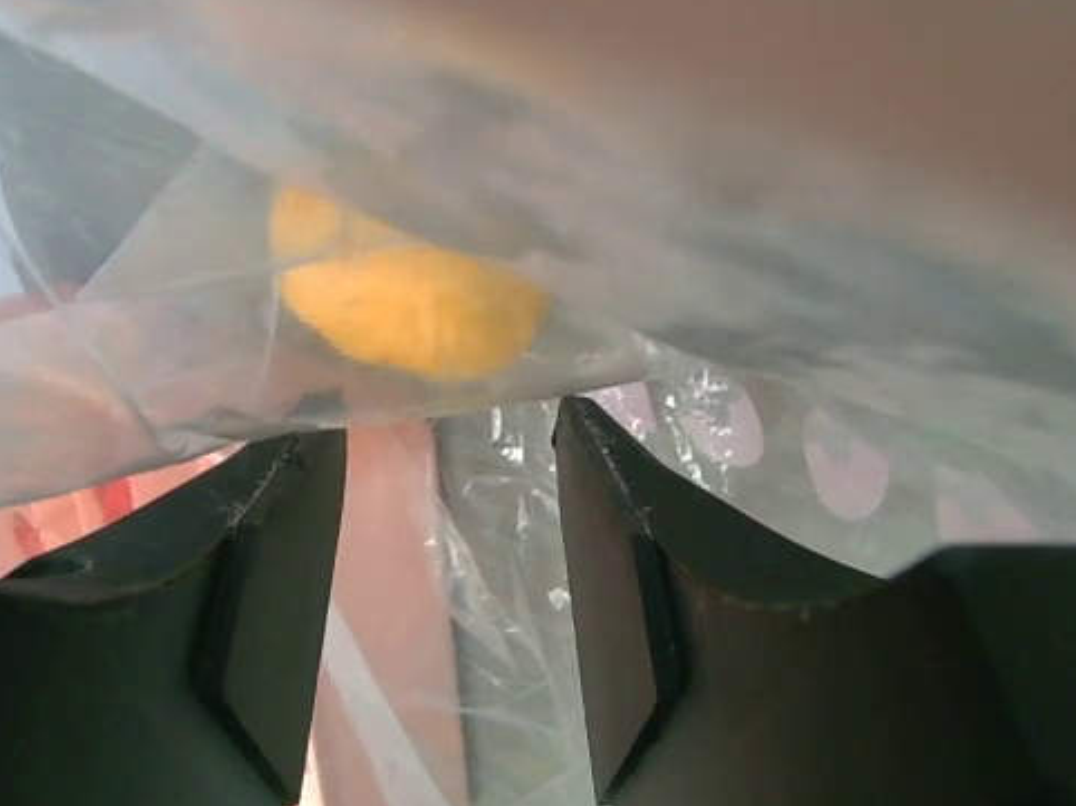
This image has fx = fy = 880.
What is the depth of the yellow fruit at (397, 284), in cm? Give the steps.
True span ~ 3.6 cm
Edges: (367, 362), (414, 242)
Apparent span = sqrt((414 - 367)**2 + (362 - 242)**2) = 129 px
Distance = focal length * true span / apparent span = 880 * 3.6 / 129 = 24.6 cm
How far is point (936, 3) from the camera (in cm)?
17.8
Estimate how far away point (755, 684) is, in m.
0.052
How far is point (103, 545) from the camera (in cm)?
8.2
